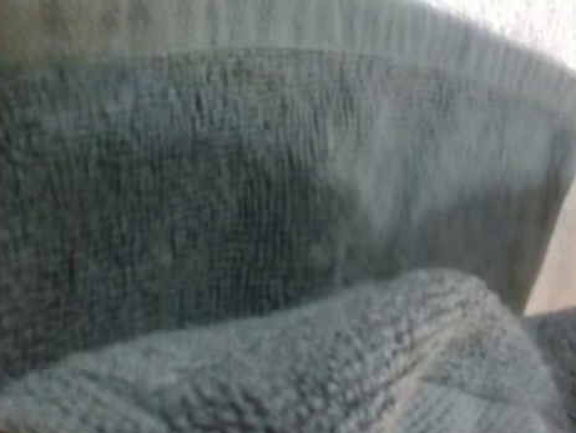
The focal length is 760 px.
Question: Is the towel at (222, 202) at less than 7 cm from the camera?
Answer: no

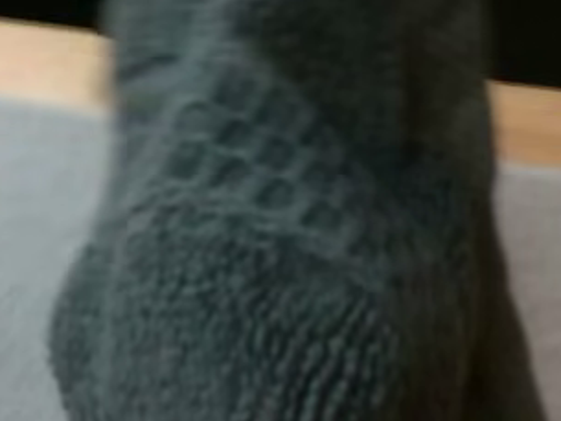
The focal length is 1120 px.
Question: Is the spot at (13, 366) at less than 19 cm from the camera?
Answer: no

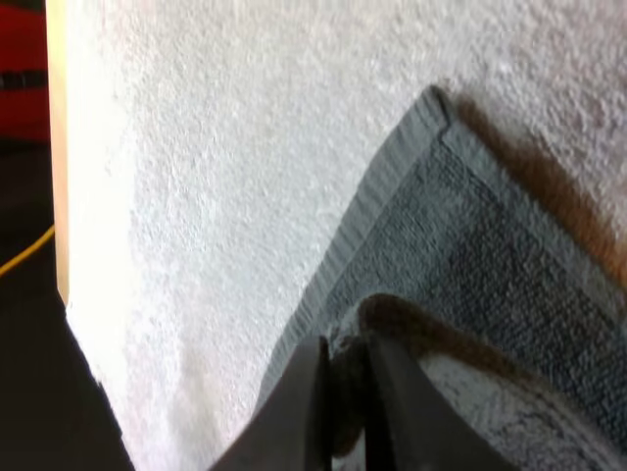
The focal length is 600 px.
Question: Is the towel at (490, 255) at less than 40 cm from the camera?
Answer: yes

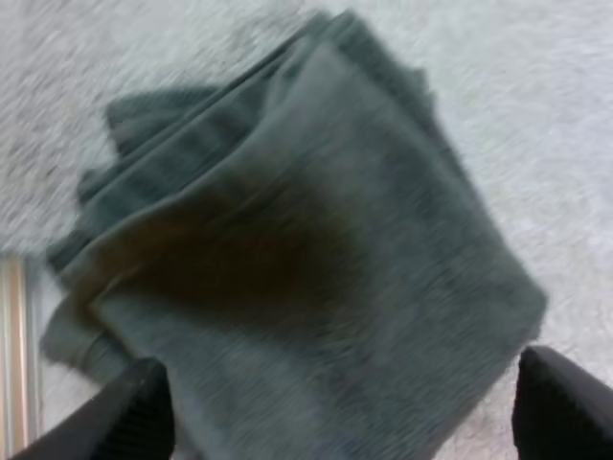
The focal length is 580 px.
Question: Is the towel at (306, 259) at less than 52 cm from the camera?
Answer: yes

